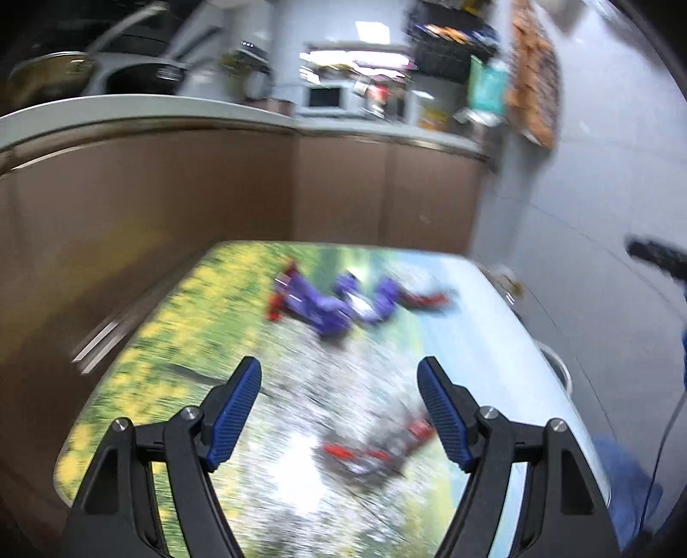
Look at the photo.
Is the tabletop seen at <485, 343> more in the foreground than point <369, 98>? Yes or no? -> Yes.
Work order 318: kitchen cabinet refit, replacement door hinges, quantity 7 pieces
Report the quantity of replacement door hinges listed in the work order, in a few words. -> 7 pieces
How do point <231, 199> and point <348, 67> compare, which is closer to the camera? -> I'd say point <231, 199>.
What distance is point <256, 85> from the camera at? -> Around 1230 millimeters.
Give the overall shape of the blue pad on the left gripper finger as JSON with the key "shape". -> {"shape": "rectangular"}
Which of these two is further from the camera: point <520, 222>, point <402, 234>? -> Point <402, 234> lies farther out.
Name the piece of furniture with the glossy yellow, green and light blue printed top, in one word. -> Table
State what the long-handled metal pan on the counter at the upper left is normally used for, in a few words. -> Cooking food
